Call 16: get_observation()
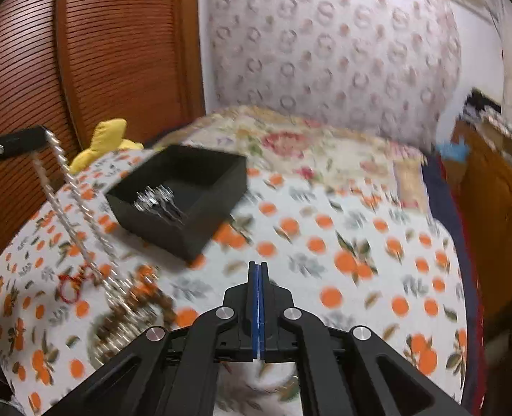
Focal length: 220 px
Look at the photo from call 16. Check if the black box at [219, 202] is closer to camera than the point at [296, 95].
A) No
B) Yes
B) Yes

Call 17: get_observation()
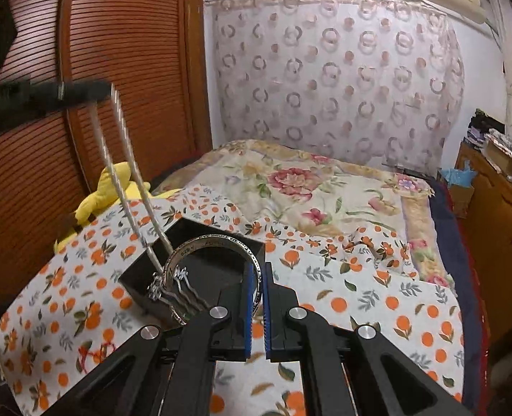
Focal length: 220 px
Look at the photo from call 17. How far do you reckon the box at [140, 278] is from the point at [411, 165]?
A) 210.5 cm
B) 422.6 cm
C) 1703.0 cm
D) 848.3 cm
A) 210.5 cm

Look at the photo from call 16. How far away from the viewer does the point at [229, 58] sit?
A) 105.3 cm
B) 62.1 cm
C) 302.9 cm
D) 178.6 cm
D) 178.6 cm

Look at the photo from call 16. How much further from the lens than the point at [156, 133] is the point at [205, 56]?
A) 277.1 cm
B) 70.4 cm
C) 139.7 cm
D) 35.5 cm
B) 70.4 cm

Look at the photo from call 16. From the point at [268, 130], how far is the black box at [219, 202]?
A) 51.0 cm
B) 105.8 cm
B) 105.8 cm

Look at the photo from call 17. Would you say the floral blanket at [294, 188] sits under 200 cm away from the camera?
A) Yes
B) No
A) Yes

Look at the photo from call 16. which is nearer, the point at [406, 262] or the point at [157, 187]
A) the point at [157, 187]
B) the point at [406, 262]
B) the point at [406, 262]

